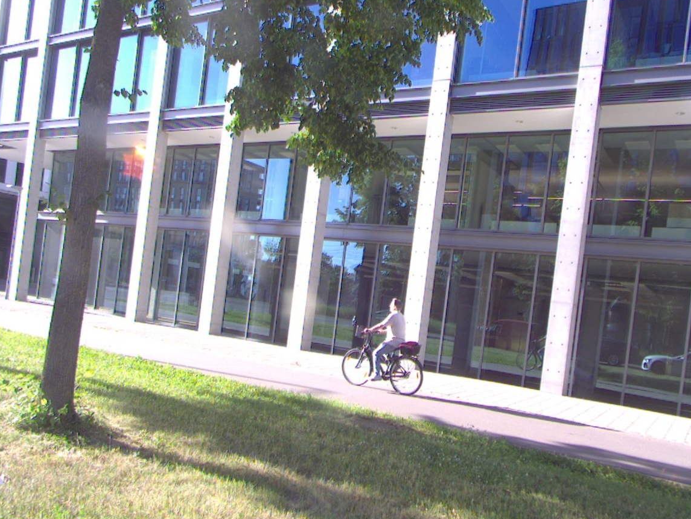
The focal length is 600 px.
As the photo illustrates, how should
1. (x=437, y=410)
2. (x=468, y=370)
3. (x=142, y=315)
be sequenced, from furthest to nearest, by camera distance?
1. (x=142, y=315)
2. (x=468, y=370)
3. (x=437, y=410)

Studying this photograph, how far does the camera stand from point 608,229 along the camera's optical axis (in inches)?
642

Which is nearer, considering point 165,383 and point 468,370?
point 165,383

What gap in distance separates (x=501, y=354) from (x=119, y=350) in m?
19.1

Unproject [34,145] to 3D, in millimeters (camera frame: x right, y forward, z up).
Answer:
(-13137, 26309, 4588)

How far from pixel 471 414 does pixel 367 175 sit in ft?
16.7

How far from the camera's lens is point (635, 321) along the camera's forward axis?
562 inches

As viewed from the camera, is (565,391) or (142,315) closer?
(565,391)

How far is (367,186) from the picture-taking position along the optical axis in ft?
23.4

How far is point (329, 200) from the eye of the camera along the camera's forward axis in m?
17.9

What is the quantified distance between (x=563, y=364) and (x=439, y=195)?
17.2 ft

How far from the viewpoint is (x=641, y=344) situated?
1414cm

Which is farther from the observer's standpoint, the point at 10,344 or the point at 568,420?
the point at 10,344

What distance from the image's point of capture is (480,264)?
16.9 metres

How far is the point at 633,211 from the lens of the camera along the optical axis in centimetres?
2493

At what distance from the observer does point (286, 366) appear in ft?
44.6

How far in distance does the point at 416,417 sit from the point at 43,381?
5183mm

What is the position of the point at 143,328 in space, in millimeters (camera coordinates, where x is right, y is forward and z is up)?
(-6450, 19300, -2157)

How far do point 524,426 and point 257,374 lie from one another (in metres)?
5.34

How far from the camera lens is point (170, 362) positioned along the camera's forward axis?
1235 centimetres

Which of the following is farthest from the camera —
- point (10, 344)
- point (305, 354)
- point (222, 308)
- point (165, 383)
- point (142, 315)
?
point (142, 315)

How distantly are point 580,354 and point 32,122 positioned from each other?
78.1 ft

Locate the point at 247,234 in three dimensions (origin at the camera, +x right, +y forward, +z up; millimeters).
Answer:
(-3475, 21660, 836)
